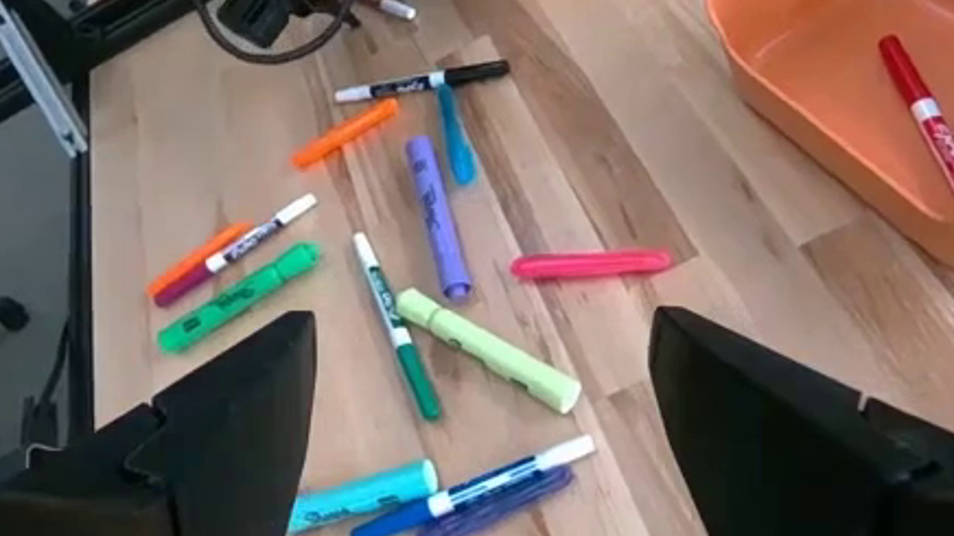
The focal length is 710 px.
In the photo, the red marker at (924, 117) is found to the right of the gripper.
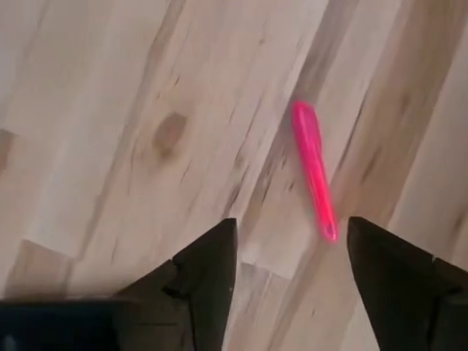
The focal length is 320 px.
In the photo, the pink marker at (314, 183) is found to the right of the gripper.
